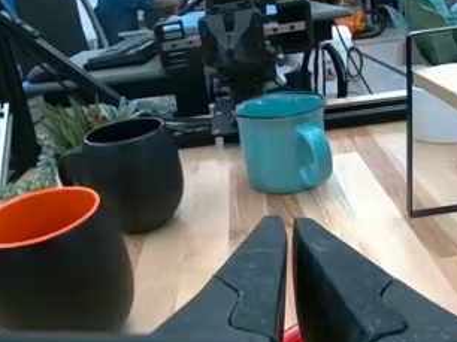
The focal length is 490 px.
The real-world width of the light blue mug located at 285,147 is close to 9.7 cm.
